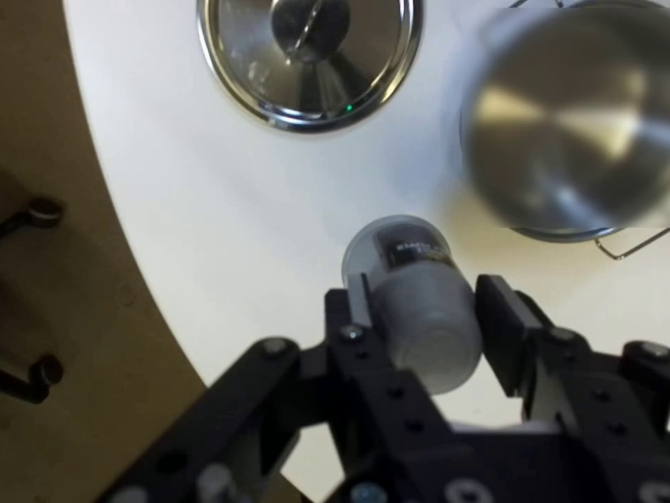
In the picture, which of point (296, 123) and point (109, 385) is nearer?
point (296, 123)

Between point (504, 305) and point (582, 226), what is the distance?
4.48 inches

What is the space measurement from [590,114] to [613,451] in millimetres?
198

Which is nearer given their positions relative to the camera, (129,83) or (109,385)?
(129,83)

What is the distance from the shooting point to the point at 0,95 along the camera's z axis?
107.1 cm

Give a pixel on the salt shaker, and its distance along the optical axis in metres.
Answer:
(439, 328), 0.155 metres

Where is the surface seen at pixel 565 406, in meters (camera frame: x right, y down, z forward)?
(0.044, 0.030, 0.099)

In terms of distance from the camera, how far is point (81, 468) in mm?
1500

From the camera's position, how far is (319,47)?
0.239m

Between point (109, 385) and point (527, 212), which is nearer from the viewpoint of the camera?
point (527, 212)

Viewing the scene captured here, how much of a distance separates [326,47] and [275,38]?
0.081 ft

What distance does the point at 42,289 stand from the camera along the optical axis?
49.25 inches

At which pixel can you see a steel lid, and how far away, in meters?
[310, 77], 0.245 meters

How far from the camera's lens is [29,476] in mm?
1501

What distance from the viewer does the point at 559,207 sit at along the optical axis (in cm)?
25.0

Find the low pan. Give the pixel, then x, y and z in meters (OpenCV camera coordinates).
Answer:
(578, 119), at (0.114, -0.062, 0.241)

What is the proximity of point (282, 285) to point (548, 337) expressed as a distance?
18.8 centimetres

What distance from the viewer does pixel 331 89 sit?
9.69 inches

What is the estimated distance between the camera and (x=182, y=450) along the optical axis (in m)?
0.087

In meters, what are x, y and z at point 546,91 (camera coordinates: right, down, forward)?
(0.096, -0.073, 0.235)
